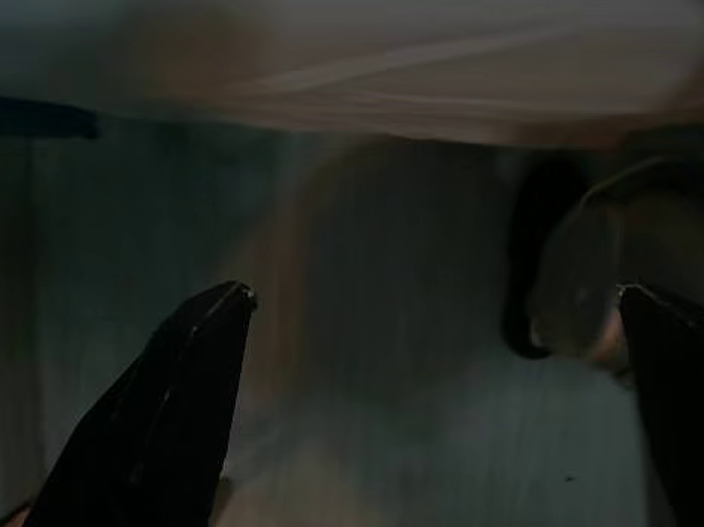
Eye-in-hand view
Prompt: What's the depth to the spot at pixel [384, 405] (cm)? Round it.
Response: 64 centimeters.

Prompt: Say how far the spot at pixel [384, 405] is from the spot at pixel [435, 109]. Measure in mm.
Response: 438 millimeters.

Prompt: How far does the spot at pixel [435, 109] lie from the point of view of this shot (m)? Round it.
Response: 0.26 meters.

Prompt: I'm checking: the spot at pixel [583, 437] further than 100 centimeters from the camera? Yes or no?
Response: No.

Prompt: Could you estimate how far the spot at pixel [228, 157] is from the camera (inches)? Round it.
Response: 25 inches.

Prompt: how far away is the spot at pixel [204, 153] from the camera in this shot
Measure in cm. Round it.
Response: 63 centimeters.

